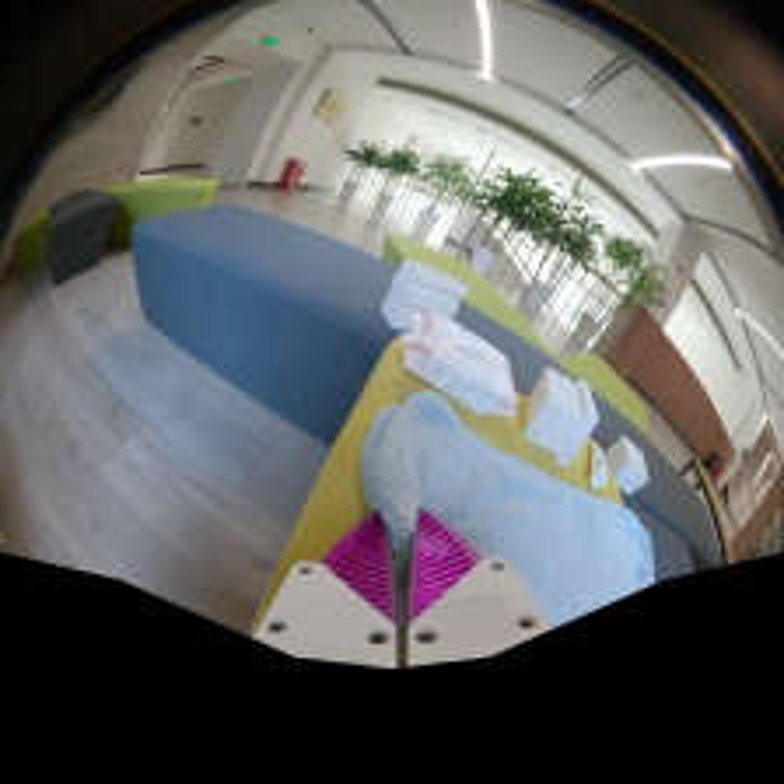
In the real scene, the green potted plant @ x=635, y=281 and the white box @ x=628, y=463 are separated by four hundred thirty-two centimetres, point to point.
